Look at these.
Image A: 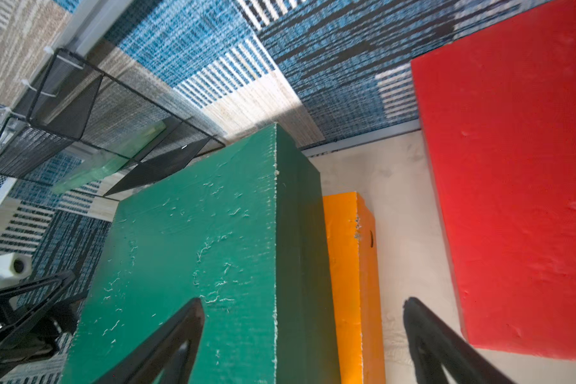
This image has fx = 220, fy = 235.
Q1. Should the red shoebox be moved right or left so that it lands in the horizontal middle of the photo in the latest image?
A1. left

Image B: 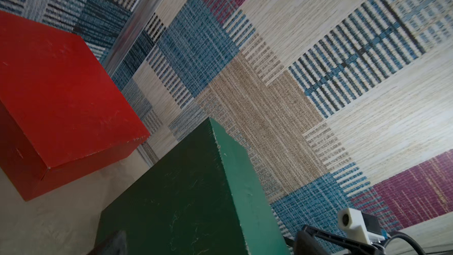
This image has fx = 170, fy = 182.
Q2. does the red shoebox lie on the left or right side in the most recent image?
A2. left

